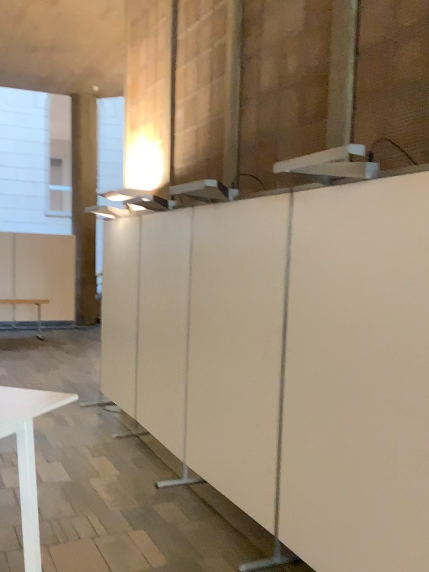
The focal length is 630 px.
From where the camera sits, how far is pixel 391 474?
2437 millimetres

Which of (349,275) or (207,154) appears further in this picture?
(207,154)

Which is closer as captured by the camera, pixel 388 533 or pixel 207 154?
pixel 388 533

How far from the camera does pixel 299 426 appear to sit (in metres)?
3.06

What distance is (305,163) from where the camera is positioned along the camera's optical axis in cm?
247

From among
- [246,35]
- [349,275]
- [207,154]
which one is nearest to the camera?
[349,275]

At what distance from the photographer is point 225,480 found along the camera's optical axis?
3835 millimetres

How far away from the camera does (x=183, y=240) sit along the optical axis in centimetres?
438

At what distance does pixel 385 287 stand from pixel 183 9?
351 centimetres

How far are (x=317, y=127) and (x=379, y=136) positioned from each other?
1.77 feet

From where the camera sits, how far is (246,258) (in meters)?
3.60

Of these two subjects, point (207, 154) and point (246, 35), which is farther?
point (207, 154)

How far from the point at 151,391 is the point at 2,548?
1.82 m

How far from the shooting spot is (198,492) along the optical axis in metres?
4.22

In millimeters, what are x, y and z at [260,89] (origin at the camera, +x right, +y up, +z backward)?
(287, 1214, -3947)

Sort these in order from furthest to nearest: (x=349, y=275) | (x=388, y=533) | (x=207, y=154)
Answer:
(x=207, y=154) > (x=349, y=275) > (x=388, y=533)

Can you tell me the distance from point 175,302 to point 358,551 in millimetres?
2292

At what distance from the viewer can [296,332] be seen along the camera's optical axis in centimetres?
309

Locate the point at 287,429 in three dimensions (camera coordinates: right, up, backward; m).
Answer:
(0.37, -0.73, -3.15)

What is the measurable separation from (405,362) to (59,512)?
245 centimetres

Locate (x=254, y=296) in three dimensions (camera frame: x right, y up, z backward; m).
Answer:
(0.22, -0.06, -3.49)

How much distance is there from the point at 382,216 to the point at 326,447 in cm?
108

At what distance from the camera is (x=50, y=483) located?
13.8 ft
